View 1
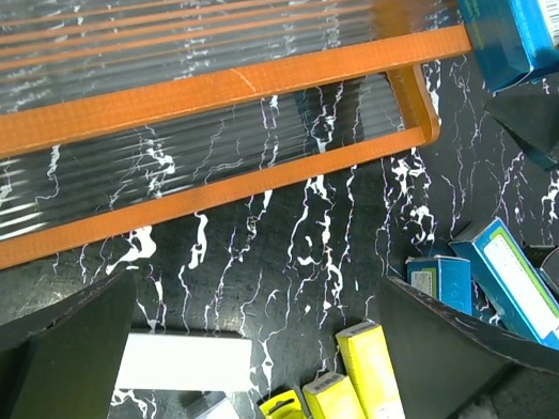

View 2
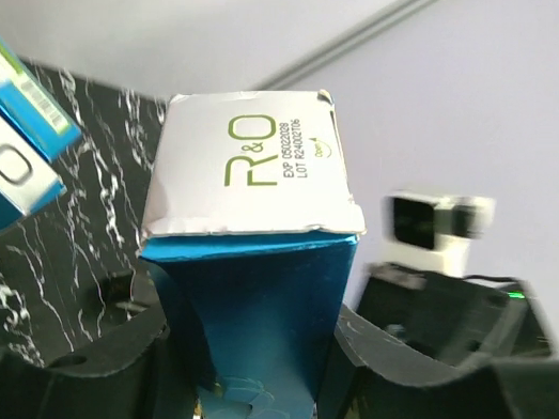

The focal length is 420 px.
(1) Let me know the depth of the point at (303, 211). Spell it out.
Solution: Eight centimetres.
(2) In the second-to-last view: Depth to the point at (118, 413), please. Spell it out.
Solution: Thirty-five centimetres.
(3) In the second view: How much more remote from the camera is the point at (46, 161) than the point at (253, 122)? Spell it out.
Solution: Nineteen centimetres.
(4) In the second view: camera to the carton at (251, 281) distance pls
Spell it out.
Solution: Eight centimetres.
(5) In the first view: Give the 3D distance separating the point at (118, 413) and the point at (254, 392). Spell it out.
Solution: Twelve centimetres.
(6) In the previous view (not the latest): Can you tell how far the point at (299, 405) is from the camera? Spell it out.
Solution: Thirty-nine centimetres.
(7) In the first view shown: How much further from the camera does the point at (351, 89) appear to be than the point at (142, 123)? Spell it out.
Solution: Twenty-three centimetres.
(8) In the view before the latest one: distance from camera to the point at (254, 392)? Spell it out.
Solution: Thirty-nine centimetres.
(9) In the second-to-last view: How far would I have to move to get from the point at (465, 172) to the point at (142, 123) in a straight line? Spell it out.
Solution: Forty centimetres.
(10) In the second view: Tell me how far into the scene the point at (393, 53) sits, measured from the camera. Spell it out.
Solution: Eighty-eight centimetres.
